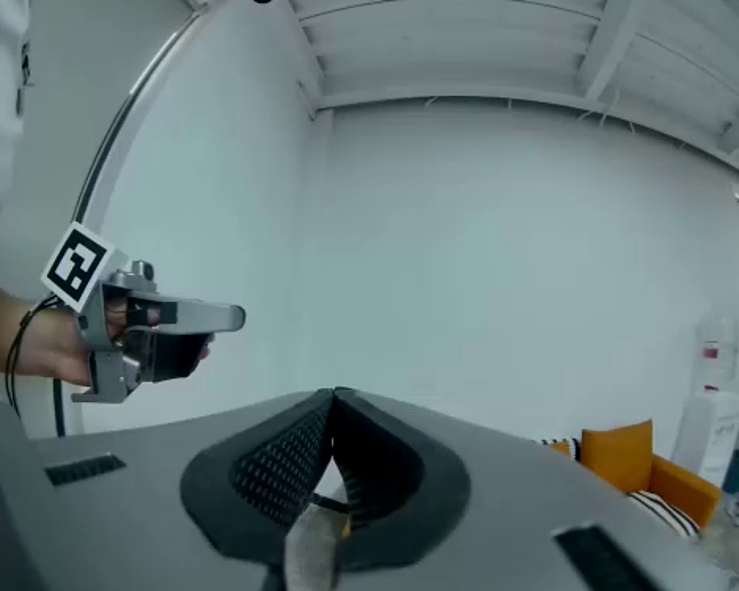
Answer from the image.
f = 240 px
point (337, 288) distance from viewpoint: 151 cm
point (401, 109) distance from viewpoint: 158 cm
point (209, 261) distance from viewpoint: 88 cm
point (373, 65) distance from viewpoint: 136 cm
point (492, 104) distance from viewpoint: 150 cm
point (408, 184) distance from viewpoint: 152 cm
